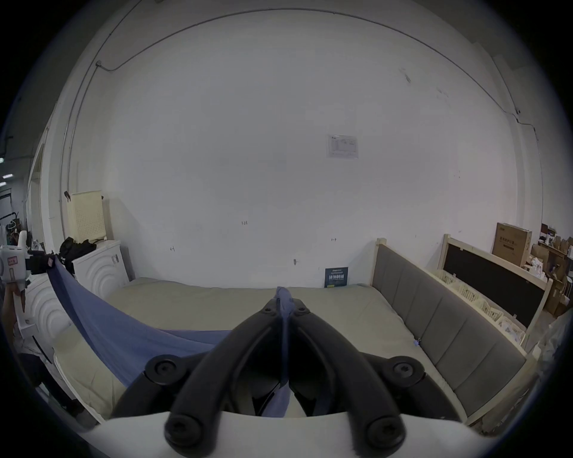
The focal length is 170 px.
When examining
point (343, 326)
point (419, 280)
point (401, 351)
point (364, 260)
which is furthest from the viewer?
point (364, 260)

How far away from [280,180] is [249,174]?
0.212 metres

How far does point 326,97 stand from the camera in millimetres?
924

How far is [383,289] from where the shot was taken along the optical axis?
931mm

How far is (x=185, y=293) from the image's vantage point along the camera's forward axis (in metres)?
1.014

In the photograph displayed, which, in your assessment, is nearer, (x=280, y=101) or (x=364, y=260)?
(x=280, y=101)

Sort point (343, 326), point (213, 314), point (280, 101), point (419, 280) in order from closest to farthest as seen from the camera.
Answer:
point (419, 280) → point (343, 326) → point (213, 314) → point (280, 101)

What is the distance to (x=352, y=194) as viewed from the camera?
107.7 cm

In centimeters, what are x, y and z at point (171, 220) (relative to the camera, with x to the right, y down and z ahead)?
(-89.5, -7.0, 111.9)

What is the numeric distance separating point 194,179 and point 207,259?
59.5 centimetres

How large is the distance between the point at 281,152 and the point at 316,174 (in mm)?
272

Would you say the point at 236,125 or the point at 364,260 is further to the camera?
the point at 364,260

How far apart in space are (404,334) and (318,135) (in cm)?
124.4

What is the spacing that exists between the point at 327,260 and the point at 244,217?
0.651 m

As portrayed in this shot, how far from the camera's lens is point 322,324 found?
0.252 ft

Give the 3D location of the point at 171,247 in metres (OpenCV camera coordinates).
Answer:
(-0.933, 0.149, 1.163)

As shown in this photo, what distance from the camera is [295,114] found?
3.156 feet

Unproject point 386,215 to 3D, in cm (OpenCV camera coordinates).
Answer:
(72.7, -10.1, 109.8)

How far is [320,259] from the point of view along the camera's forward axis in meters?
1.172

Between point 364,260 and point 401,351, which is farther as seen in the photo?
point 364,260

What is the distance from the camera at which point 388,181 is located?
1048mm

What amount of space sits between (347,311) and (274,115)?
1.303 metres

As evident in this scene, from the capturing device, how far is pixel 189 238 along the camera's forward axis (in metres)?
1.145
